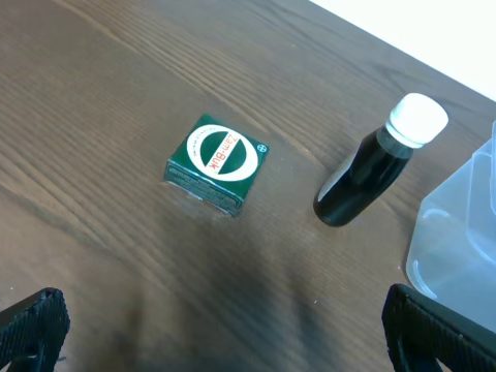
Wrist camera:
(1) Which lateral direction should the container at (475, 265) be displaced in so that it is horizontally centred in the frame, the camera remaining stationary?
Solution: left
(2) Is it necessary for the white cap at (417, 117) to move right to become aligned with the motionless gripper?
Solution: no
(3) quick one: does the small green box at (216, 160) move right or left to get to the white cap at (417, 117)?
Solution: right
(4) If the fingertips moved straight toward the dark bottle and could travel 0.09 meters, would they fall short of it?
Solution: yes
